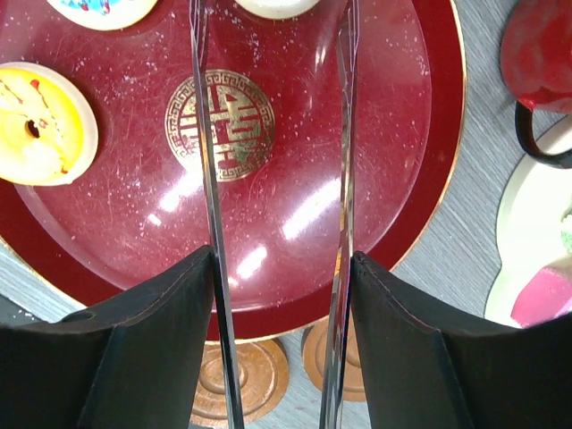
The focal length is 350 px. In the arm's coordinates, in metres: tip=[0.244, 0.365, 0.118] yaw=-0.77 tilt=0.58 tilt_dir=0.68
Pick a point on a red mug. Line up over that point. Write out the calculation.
Red mug: at (537, 37)
Spot straight below the gripper: (272, 197)
Error right in the image ≈ 0.146 m
Error up in the image ≈ 0.099 m
Image right, in the arm's axes = (cos(yaw), sin(yaw)) = (cos(-0.77), sin(-0.77)) = (0.718, -0.696)
Image up, in the arm's axes = (-sin(yaw), cos(yaw)) = (0.696, 0.718)
Move = error right * image right + error up * image up = 0.146 * (0.718, -0.696) + 0.099 * (0.696, 0.718) = (0.174, -0.031) m
Goal = tip + move = (0.244, 0.365) + (0.174, -0.031) = (0.418, 0.334) m
Length of the move = sqrt(0.174^2 + (-0.031)^2) = 0.177 m
Lined up to begin with (within 0.02 m)? 0.177 >= 0.02, so no
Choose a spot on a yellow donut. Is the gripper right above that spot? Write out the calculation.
Yellow donut: at (40, 122)
Spot straight below the gripper: (272, 197)
Error right in the image ≈ -0.124 m
Error up in the image ≈ 0.052 m
Image right, in the arm's axes = (cos(yaw), sin(yaw)) = (cos(-0.77), sin(-0.77)) = (0.718, -0.696)
Image up, in the arm's axes = (-sin(yaw), cos(yaw)) = (0.696, 0.718)
Move = error right * image right + error up * image up = -0.124 * (0.718, -0.696) + 0.052 * (0.696, 0.718) = (-0.053, 0.124) m
Goal = tip + move = (0.244, 0.365) + (-0.053, 0.124) = (0.191, 0.489) m
Length of the move = sqrt((-0.053)^2 + 0.124^2) = 0.135 m
Lined up (within 0.02 m)? 0.135 >= 0.02, so no
